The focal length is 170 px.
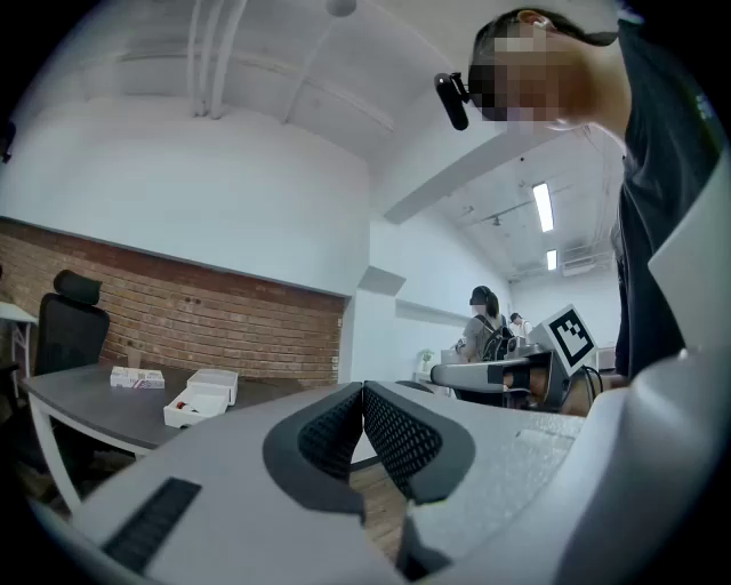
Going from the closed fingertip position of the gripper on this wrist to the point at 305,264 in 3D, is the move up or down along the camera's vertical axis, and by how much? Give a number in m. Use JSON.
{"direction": "up", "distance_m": 0.270}

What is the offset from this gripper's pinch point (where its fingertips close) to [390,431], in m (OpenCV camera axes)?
(0.004, 0.015, -0.038)

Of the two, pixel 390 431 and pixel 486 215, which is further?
pixel 486 215

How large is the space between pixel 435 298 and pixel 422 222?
1.06m

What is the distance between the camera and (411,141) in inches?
50.48

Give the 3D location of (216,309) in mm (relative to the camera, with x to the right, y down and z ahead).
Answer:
(-987, 101, 933)

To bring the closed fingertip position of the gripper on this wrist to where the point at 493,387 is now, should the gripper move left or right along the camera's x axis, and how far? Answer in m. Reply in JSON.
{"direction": "right", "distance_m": 0.119}

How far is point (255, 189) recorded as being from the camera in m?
1.06

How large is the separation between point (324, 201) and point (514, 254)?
14.556 feet

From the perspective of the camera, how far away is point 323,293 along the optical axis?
52.85 inches

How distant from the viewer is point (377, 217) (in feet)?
4.66

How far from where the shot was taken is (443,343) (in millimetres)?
2232

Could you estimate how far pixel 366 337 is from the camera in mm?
1319

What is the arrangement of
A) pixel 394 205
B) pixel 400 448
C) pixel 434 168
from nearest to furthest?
pixel 400 448 → pixel 434 168 → pixel 394 205

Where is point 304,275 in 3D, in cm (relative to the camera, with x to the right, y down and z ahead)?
(-43.8, -13.0, 119.4)

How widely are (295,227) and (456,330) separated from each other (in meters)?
2.58

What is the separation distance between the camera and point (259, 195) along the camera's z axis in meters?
1.08

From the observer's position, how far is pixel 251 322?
3.458ft

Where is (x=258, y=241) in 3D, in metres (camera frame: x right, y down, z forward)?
(-0.728, -0.358, 1.042)

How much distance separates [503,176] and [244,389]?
3419 millimetres

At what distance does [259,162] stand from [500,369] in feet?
5.98

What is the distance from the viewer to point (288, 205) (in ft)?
3.94

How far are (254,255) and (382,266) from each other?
924mm

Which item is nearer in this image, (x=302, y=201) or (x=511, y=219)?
(x=302, y=201)

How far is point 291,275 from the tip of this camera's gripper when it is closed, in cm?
117.0

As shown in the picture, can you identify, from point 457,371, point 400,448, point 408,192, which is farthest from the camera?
point 408,192

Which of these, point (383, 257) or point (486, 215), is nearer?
point (383, 257)
